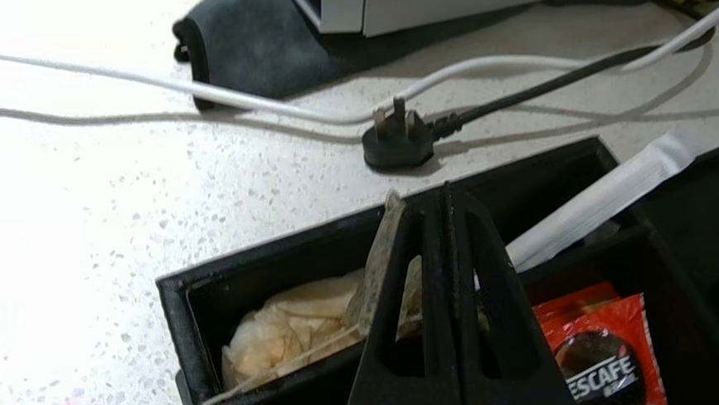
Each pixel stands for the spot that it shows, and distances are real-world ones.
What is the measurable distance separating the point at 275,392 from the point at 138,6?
34.6 cm

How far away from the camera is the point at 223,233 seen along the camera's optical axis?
0.879ft

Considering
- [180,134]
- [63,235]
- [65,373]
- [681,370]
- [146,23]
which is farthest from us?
[146,23]

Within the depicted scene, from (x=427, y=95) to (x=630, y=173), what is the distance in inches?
7.34

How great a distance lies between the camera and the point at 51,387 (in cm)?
21.4

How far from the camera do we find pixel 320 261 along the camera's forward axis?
16.1 cm

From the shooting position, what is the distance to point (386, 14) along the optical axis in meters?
0.342

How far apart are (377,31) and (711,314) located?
0.255m

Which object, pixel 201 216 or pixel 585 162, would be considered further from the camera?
pixel 201 216

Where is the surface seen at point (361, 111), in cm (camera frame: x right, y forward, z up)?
(0.2, 34.3, 5.7)

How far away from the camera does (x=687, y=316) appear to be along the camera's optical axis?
0.570 feet

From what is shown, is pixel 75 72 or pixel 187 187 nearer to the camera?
pixel 187 187

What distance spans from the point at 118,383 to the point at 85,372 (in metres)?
0.015

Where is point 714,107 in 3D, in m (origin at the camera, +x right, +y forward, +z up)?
(0.260, 0.373, 0.070)

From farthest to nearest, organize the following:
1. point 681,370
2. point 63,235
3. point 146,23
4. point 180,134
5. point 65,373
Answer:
point 146,23 > point 180,134 > point 63,235 > point 65,373 > point 681,370

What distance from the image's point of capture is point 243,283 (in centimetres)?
15.2

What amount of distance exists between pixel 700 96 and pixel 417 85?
0.225 meters

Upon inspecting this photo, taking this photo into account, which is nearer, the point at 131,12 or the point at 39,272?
the point at 39,272

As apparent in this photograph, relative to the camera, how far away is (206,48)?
0.316 m

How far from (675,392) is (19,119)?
0.349 m

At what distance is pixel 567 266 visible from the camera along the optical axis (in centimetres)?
17.7

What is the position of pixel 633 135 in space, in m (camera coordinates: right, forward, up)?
(0.184, 0.347, 0.045)

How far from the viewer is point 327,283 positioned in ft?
0.546
